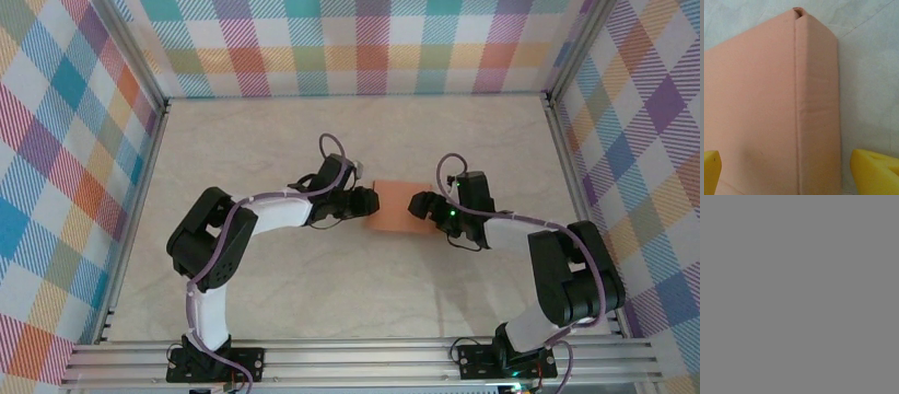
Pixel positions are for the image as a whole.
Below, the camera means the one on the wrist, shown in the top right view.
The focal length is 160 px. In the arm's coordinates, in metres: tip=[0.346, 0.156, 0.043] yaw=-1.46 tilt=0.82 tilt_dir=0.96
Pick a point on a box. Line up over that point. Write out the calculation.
Box: at (748, 114)
Where the gripper would land: (785, 158)
Error right in the image ≈ -0.019 m
Error up in the image ≈ 0.025 m
Image right, in the arm's axes = (cos(yaw), sin(yaw)) = (cos(-1.46), sin(-1.46)) = (0.111, -0.994)
Image up, in the arm's axes = (-sin(yaw), cos(yaw)) = (0.994, 0.111)
Move = error right × image right + error up × image up = -0.019 × (0.111, -0.994) + 0.025 × (0.994, 0.111) = (0.023, 0.022) m
New position = tip + move = (0.346, 0.156) + (0.023, 0.022) = (0.369, 0.178) m
Length of the move = √(0.023² + 0.022²) = 0.032 m
Lined up to begin with (within 0.02 m)? 0.032 ≥ 0.02, so no
